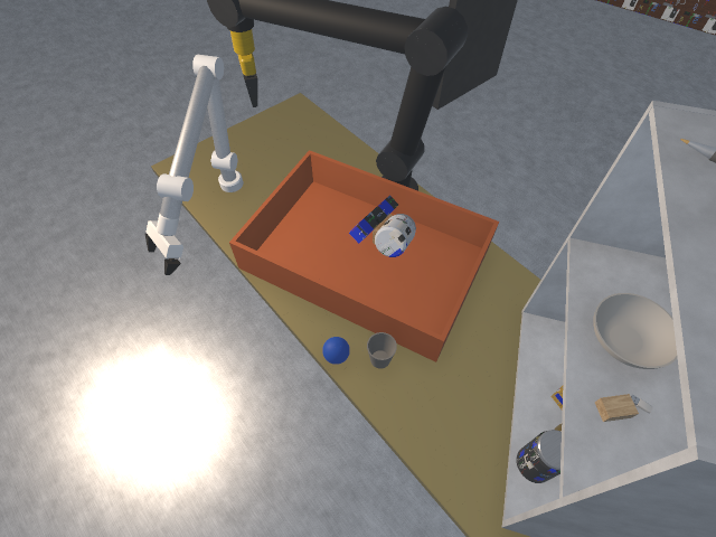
For the box at pixel (x=373, y=219) versus the block at pixel (x=616, y=407), closer to the camera is the block.
From the lens, the jar at pixel (x=395, y=235) is about 1.14 m away.
Of point (x=168, y=487) and point (x=382, y=264), the one with the larger depth is point (x=168, y=487).
